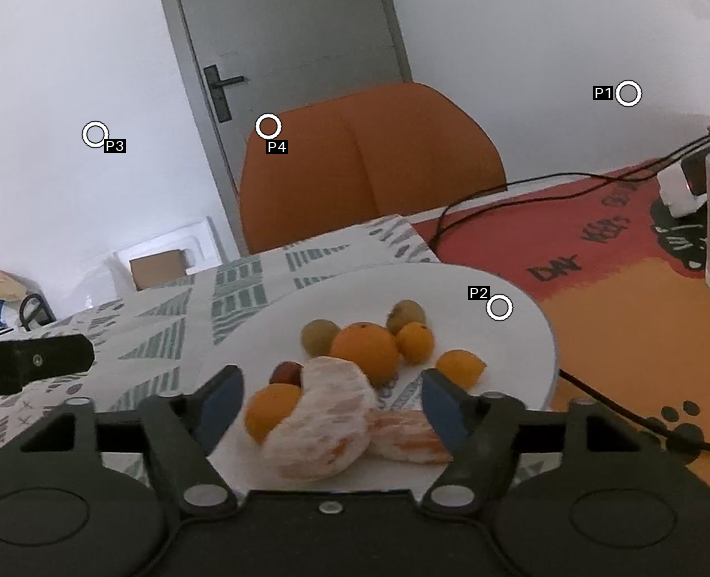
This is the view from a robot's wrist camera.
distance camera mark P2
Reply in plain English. Roughly 24.6 cm from the viewpoint.
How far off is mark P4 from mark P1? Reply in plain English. Estimated: 67.6 cm.
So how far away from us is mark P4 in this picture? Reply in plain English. I'd estimate 71.5 cm.
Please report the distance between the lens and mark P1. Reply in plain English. 58.5 cm, roughly.
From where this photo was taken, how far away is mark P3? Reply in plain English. Around 140.3 cm.
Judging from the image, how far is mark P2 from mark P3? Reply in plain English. 175.1 cm or so.
